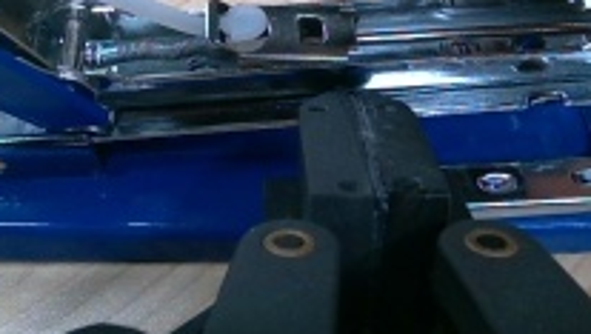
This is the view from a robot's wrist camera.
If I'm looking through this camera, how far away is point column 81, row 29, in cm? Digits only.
10.0
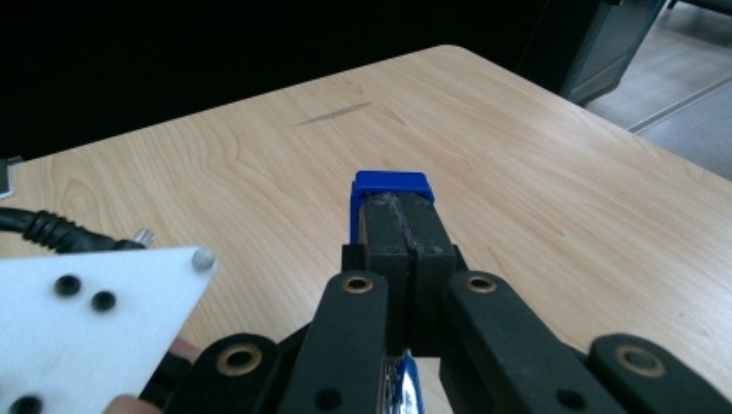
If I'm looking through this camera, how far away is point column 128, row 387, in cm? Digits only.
7.1
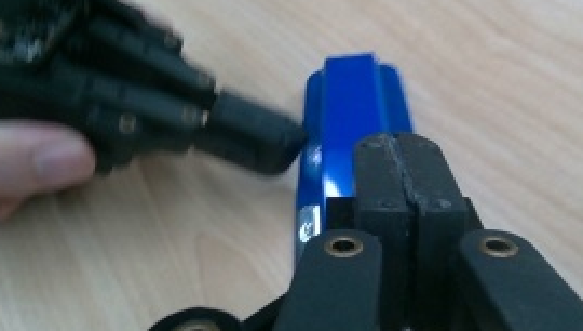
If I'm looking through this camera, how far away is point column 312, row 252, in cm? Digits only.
7.0
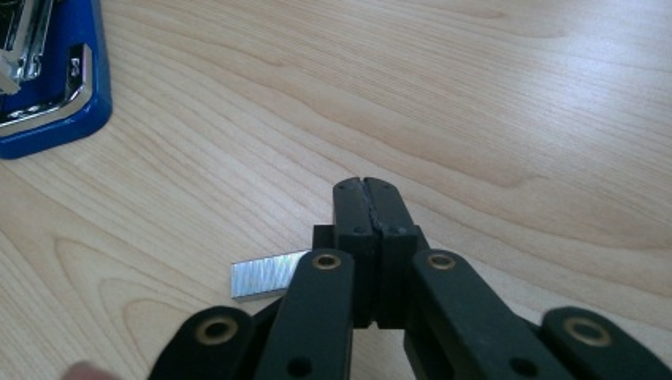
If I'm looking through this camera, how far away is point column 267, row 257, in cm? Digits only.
12.9
